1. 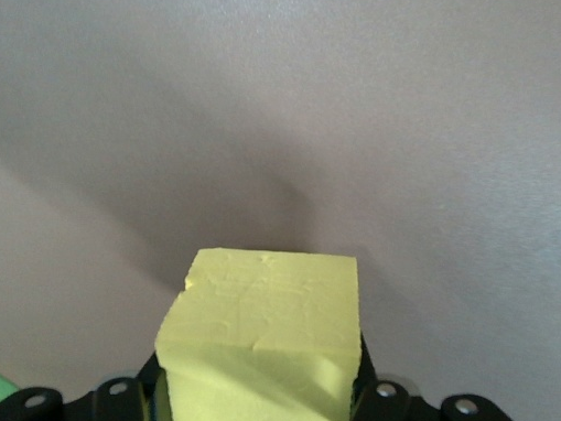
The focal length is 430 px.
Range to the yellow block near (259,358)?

Along the camera's viewing axis, the yellow block near (259,358) is 0.12 m out.

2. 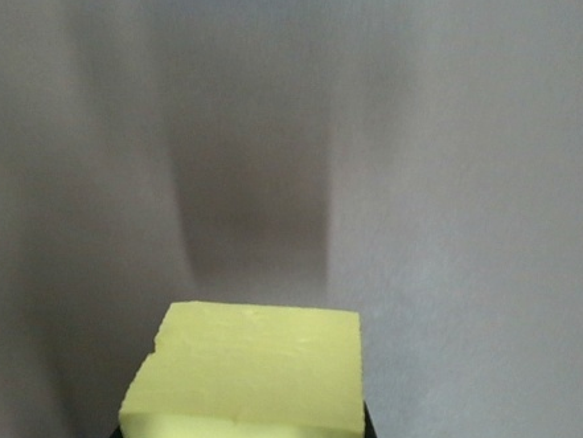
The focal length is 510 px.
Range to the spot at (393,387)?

Seen from the camera, the spot at (393,387) lies at a depth of 0.26 m.

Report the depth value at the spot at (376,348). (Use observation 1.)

The estimated depth of the spot at (376,348) from the camera is 0.22 m.

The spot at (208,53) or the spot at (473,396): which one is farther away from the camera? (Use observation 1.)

Between the spot at (473,396) and the spot at (208,53), the one that lies farther from the camera is the spot at (208,53).

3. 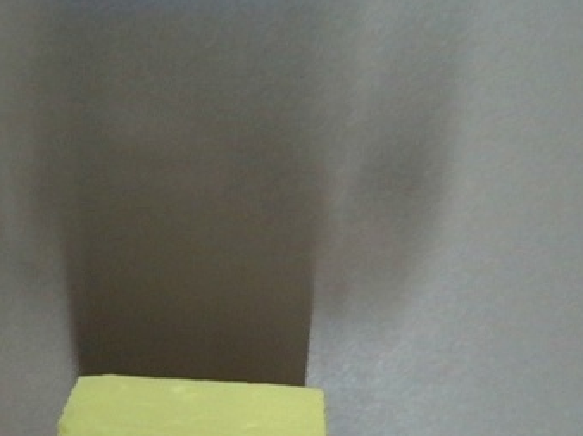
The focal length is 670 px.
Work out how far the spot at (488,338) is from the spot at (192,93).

Measured point to point, the spot at (488,338) and the spot at (192,93) are 0.11 m apart.

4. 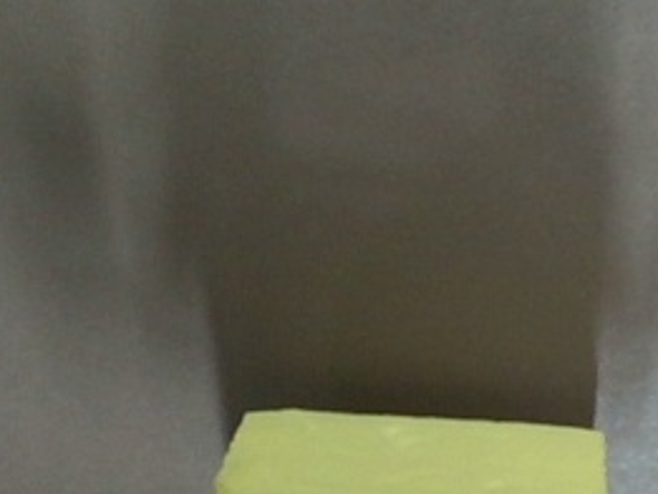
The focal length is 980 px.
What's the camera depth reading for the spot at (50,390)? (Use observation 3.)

By my estimate, the spot at (50,390) is 0.20 m from the camera.

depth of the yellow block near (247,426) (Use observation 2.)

The yellow block near (247,426) appears at a camera distance of 0.12 m.

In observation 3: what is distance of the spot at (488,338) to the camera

The depth of the spot at (488,338) is 0.19 m.

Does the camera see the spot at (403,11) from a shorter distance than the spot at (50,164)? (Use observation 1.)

yes

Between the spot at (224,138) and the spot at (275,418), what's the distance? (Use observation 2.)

Measured point to point, the spot at (224,138) and the spot at (275,418) are 0.15 m apart.

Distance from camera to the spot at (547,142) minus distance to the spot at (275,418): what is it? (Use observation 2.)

How much farther the spot at (547,142) is than the spot at (275,418) from the camera: 0.10 m.

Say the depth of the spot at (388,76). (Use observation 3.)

Measured from the camera, the spot at (388,76) is 0.18 m away.

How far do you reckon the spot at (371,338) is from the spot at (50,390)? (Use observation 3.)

The estimated distance from the spot at (50,390) to the spot at (371,338) is 0.10 m.

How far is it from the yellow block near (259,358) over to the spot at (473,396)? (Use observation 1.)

The segment joining the yellow block near (259,358) and the spot at (473,396) has a length of 0.06 m.

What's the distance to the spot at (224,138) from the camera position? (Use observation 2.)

The camera sees the spot at (224,138) at a depth of 0.23 m.

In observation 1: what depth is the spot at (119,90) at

Seen from the camera, the spot at (119,90) lies at a depth of 0.20 m.

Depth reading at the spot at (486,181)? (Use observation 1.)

By my estimate, the spot at (486,181) is 0.19 m from the camera.

